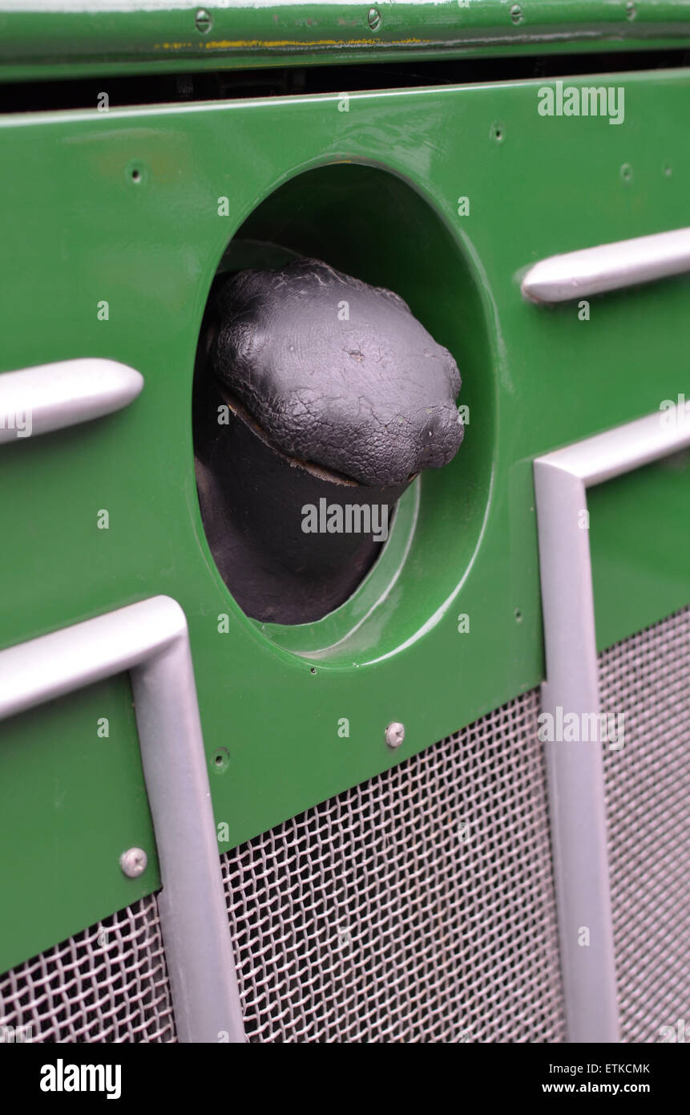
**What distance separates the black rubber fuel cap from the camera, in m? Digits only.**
0.686

